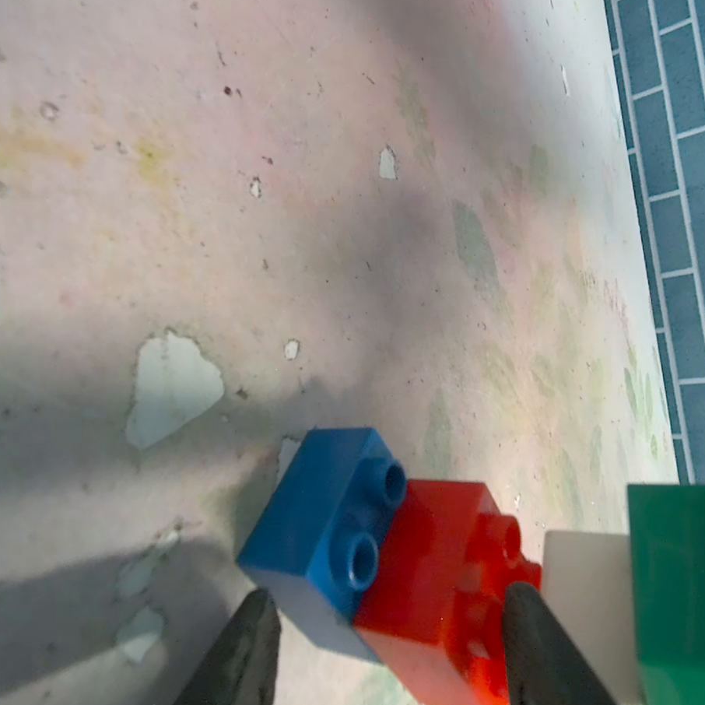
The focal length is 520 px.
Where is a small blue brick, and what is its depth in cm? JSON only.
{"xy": [309, 555], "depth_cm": 9.3}
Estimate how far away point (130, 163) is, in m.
0.093
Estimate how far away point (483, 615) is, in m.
0.092
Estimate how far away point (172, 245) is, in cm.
9.7
